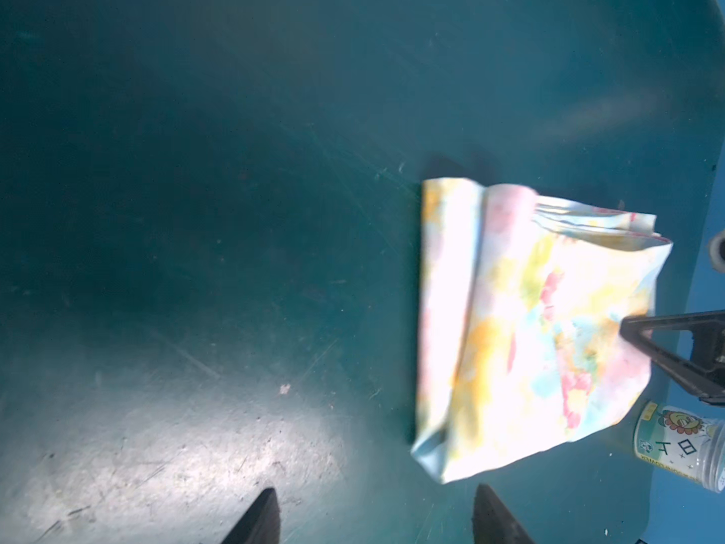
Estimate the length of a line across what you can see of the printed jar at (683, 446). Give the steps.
Actual size ≈ 7.4 cm
Edge pixels: (674, 473), (695, 415)
Size in pixels = sqrt((695 - 674)^2 + (473 - 415)^2) = 62 px
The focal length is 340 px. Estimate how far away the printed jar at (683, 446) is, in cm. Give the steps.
Depth = focal length * actual size / size in pixels = 340 * 7.4 / 62 = 40.6 cm
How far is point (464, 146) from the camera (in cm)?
21.3
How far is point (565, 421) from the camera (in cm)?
27.1
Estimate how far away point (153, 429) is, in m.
0.140
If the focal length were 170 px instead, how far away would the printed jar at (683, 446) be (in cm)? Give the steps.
Depth = focal length * actual size / size in pixels = 170 * 7.4 / 62 = 20.3 cm
